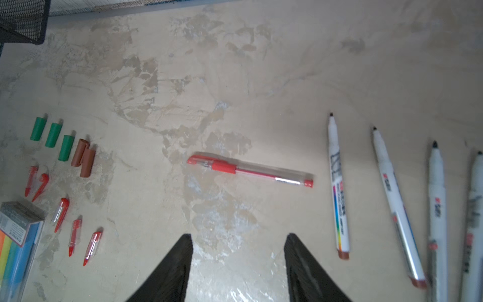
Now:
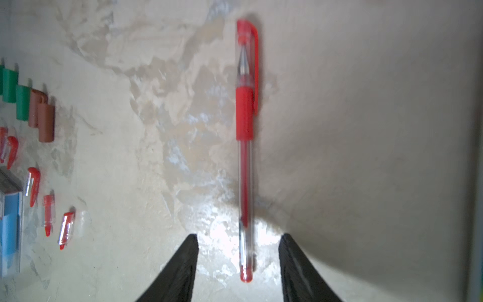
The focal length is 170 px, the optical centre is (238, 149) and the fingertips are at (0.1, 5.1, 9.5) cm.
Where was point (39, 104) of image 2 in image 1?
[85, 149]
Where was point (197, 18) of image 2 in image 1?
[209, 108]
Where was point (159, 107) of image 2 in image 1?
[183, 153]
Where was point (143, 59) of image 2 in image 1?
[174, 125]
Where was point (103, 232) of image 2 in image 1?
[129, 243]
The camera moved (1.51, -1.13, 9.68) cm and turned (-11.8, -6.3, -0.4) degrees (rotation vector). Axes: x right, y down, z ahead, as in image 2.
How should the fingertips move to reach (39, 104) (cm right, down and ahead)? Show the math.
In image 1: (85, 149)
Lens distortion: small
With the camera's turn undone = (85, 149) rotated by (11.8, 6.3, 0.4) degrees = (113, 114)
Disparity in x = 113 − 39 = 74 px
Pixels from centre = 113 − 238 = -125 px
Depth = (focal length × move right − pixels from centre × move ahead) / disparity = (170 × 1.51 − (-125) × 9.68) / 74 = (256.7 − (-1210)) / 74 = 1466.7 / 74 = 19.8 cm
Right of the camera ≈ -23.3 cm
Down from the camera ≈ -4.9 cm
From the fingertips = (right, down, depth) − fingertips = (-23.3, -4.9, 19.8) − (0.1, 5.1, 9.5) = (-23.4, -10.0, 10.3) cm
Between the fingers? no
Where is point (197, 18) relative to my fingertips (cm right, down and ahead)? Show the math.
In image 1: (209, 108)
Lens distortion: small
With the camera's turn undone = (209, 108) rotated by (11.8, 6.3, 0.4) degrees = (227, 69)
Disparity in y = 69 − 18 = 51 px
Pixels from centre = 69 − 149 = -80 px
Depth = (focal length × move down − pixels from centre × move ahead) / disparity = (170 × (-1.13) − (-80) × 9.68) / 51 = (-192.1 − (-774.4)) / 51 = 582.3 / 51 = 11.4 cm
Right of the camera ≈ -2.7 cm
Down from the camera ≈ -8.2 cm
From the fingertips = (right, down, depth) − fingertips = (-2.7, -8.2, 11.4) − (0.1, 5.1, 9.5) = (-2.8, -13.3, 1.9) cm
Between the fingers? no
